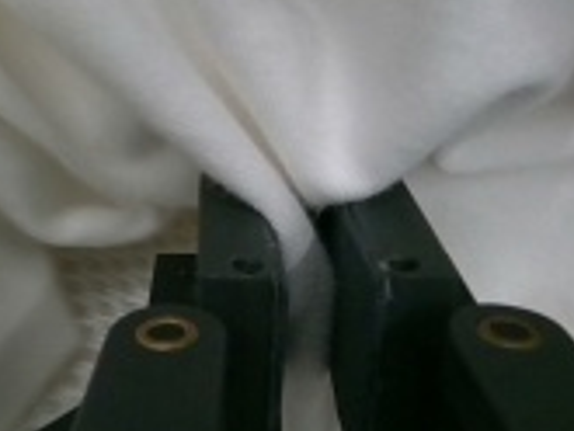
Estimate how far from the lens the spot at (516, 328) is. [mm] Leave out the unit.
76

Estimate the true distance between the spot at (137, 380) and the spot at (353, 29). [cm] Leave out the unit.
5.3

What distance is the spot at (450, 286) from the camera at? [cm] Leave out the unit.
8.0

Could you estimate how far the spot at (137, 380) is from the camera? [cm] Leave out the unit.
6.5

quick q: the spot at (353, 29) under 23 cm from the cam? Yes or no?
Yes.

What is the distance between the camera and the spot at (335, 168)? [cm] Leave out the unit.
9.6

